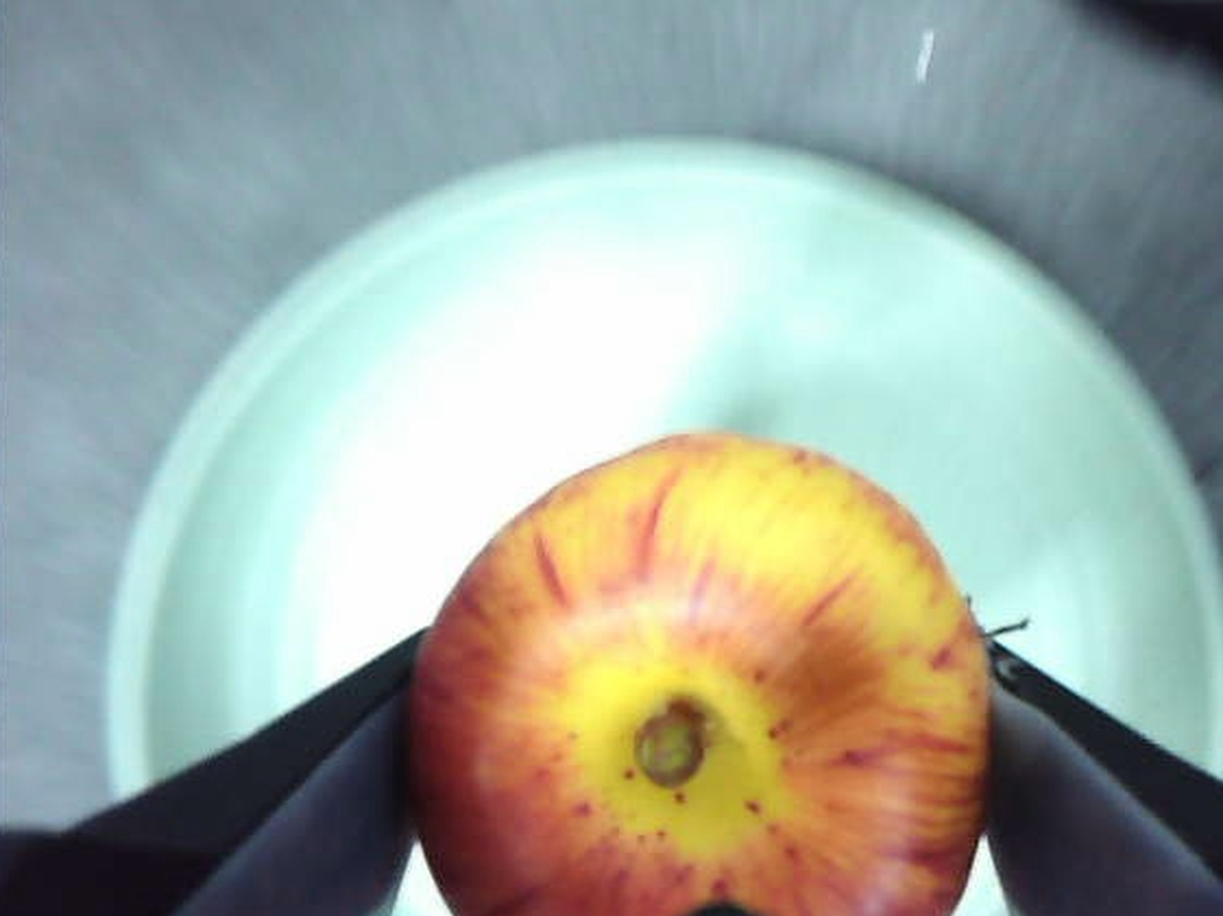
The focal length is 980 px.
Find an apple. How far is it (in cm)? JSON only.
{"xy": [700, 685], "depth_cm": 9.8}
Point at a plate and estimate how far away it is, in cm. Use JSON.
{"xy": [561, 310], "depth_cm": 19.7}
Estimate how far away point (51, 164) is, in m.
0.20
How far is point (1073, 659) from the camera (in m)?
0.20
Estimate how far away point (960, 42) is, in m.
0.21
